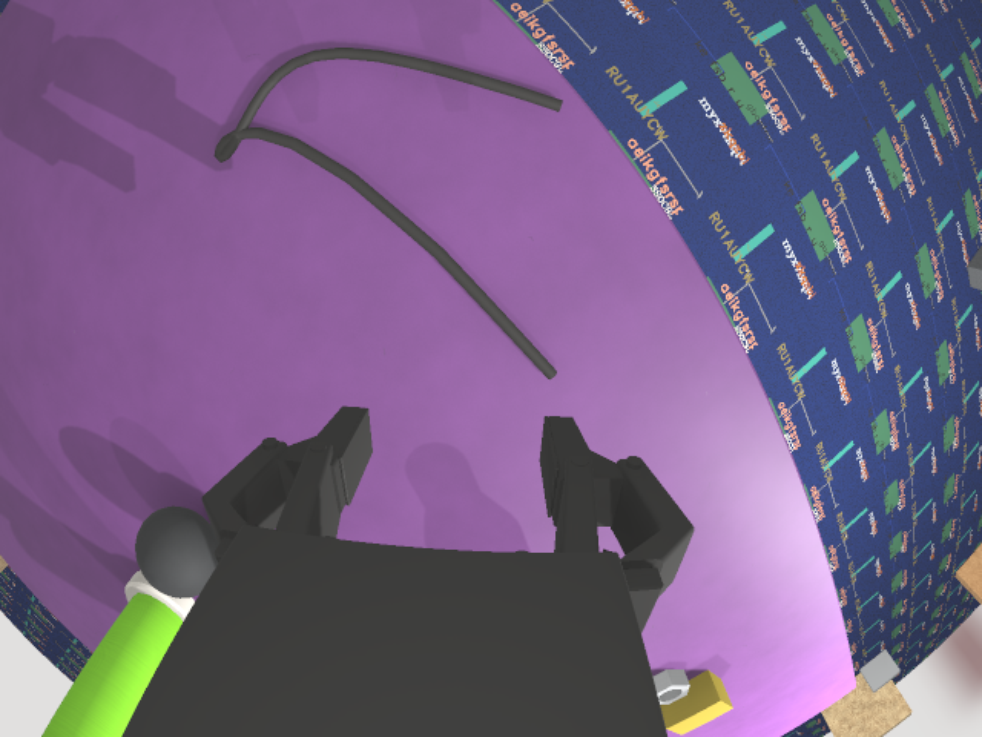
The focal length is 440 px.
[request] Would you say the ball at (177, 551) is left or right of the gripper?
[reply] Left.
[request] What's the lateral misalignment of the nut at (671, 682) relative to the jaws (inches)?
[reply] Right by 7.1 in.
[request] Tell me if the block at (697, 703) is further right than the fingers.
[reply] Yes.
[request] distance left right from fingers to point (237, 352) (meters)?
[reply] Left by 0.137 m.
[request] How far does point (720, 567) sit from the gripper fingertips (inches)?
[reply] Around 10.9 in.
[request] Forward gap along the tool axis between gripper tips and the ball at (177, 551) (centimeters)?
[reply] Around 3.1 cm.
